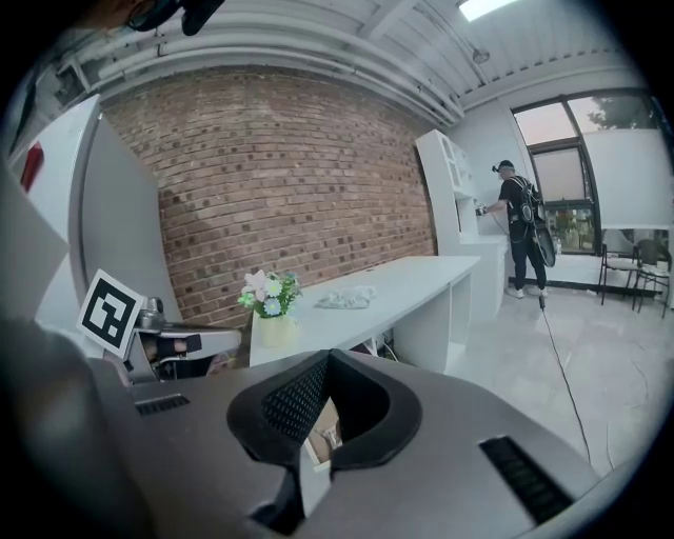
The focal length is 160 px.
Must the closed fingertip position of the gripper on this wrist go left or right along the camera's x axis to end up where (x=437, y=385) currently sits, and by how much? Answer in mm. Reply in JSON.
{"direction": "right", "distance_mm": 53}

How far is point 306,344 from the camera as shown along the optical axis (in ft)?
1.181

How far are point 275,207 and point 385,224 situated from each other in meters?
0.817

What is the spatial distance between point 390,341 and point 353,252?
77.2cm

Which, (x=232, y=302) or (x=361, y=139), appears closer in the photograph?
(x=232, y=302)

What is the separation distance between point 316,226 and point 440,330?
3.098ft

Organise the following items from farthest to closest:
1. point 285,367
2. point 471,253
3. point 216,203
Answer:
point 471,253 > point 216,203 > point 285,367

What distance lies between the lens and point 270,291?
313mm

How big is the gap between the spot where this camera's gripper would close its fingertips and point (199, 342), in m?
0.154

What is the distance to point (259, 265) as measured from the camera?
0.800m

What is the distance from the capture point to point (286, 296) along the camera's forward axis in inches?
14.43

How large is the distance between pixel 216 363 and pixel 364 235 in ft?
4.071

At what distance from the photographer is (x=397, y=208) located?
4.081 feet

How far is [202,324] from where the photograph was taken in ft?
2.194

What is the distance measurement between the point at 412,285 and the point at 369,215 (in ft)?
2.252

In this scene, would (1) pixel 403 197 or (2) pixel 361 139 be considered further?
(1) pixel 403 197

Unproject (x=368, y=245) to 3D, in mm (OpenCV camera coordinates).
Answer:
(229, -180, 1120)

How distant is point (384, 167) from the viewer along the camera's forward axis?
1.167m

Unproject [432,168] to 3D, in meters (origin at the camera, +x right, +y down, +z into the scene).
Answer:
(0.940, -0.998, 1.262)

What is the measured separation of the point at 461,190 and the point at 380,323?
174.3 centimetres

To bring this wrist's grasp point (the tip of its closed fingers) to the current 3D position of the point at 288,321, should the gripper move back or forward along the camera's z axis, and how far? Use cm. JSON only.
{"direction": "forward", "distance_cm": 26.5}

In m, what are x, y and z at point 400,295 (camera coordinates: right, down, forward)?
(0.233, 0.088, 0.546)

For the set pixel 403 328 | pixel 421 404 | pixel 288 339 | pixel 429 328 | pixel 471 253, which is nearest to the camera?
pixel 421 404

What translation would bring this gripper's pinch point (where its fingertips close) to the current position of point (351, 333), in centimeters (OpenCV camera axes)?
(4.5, 10.2, 27.4)

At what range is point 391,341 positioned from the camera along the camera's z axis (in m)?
1.188

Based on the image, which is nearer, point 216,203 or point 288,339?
point 288,339

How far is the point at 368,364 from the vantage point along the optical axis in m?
0.087
